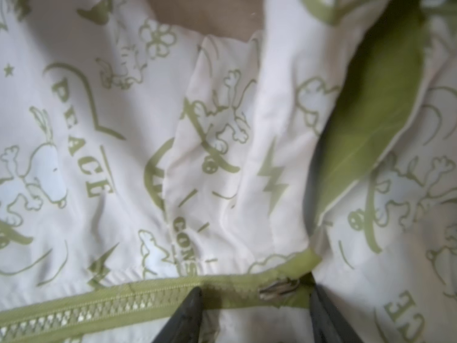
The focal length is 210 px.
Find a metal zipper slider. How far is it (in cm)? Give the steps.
Location: (284, 286)
Opposite edges: (259, 296), (299, 280)
Size in pixels = √((299 − 259)² + (296 − 280)²) = 43 px
Physical size ≈ 2.0 cm
Distance from the camera = focal length × physical size / size in pixels = 210 × 2.0 / 43 = 9.8 cm
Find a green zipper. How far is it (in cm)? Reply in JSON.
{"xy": [81, 314], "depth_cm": 9.1}
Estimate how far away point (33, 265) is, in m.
0.093
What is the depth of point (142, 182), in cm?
8.9
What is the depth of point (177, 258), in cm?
9.5
